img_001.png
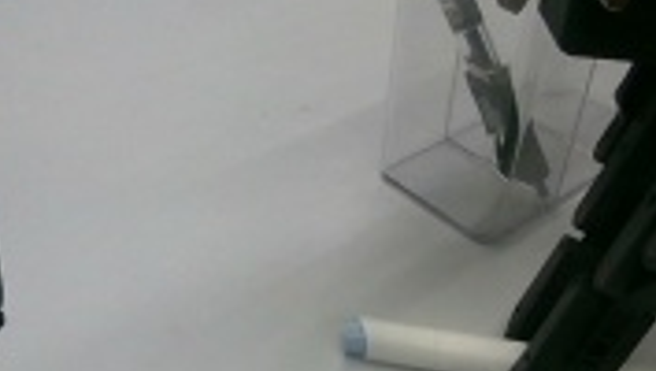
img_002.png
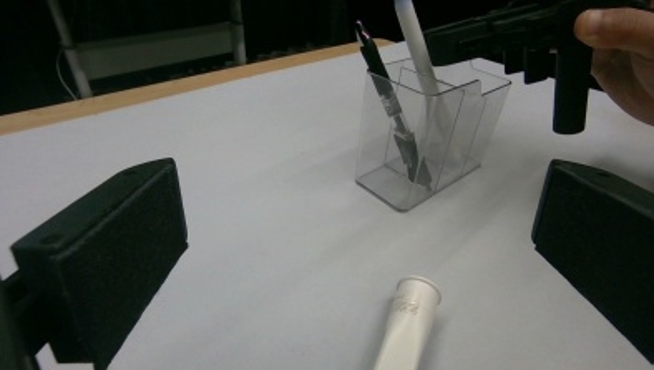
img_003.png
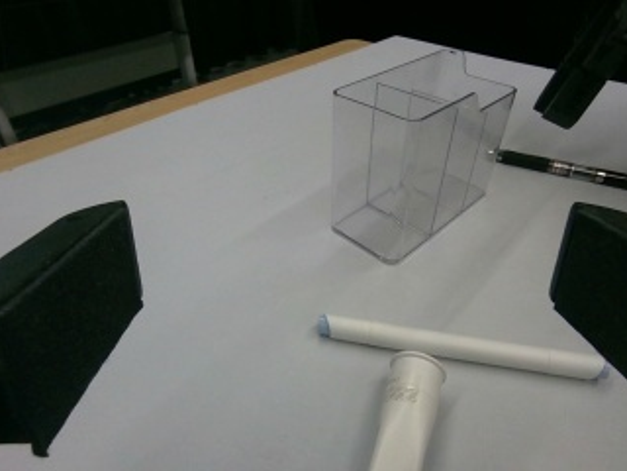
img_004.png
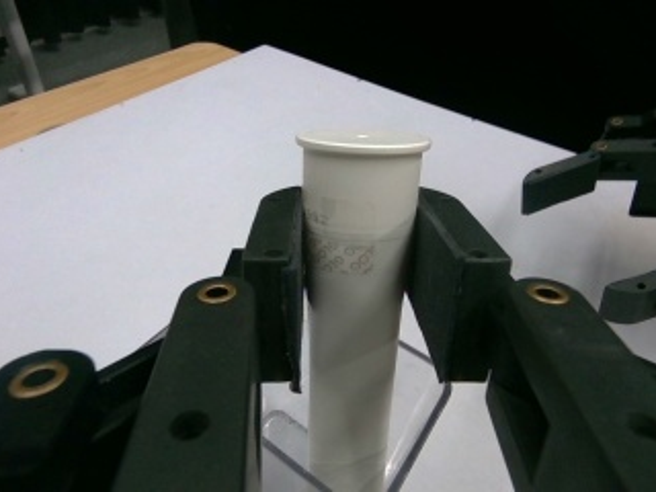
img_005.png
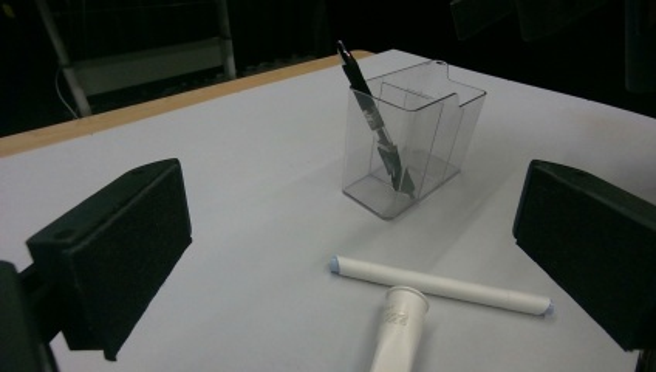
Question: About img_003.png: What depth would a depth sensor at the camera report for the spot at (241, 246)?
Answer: 30.1 cm

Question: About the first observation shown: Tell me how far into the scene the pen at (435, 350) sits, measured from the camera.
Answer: 24.5 cm

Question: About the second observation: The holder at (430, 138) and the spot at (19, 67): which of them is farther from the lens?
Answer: the spot at (19, 67)

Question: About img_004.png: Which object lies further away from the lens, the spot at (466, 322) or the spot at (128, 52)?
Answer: the spot at (128, 52)

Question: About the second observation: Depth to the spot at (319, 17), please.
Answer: 268.7 cm

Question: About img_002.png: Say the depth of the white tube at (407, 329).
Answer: 18.6 cm

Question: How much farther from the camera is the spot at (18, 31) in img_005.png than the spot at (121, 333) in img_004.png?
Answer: 105.4 cm

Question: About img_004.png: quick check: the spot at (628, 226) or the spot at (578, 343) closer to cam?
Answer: the spot at (578, 343)

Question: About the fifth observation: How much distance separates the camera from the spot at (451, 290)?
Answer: 22.6 cm

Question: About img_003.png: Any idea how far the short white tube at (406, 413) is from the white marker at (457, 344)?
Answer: 5.9 cm

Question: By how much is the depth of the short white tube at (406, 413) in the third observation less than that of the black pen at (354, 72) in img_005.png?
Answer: 7.4 cm

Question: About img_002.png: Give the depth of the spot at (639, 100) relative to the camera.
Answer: 27.2 cm

